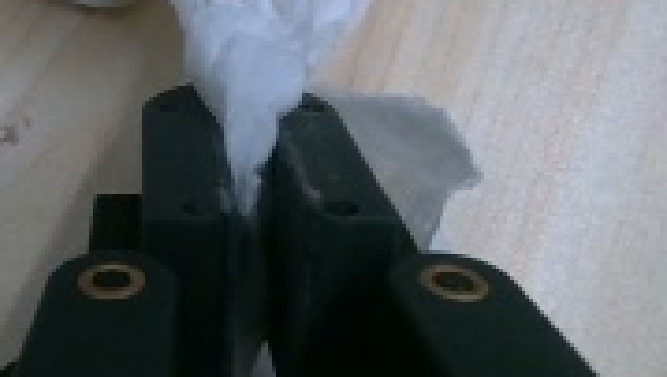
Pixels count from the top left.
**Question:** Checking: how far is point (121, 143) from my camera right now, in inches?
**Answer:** about 4.6 inches

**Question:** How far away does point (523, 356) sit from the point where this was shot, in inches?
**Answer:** about 2.6 inches

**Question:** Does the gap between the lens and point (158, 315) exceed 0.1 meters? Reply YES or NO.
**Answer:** NO

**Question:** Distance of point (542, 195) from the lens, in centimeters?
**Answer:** about 12.6 centimeters

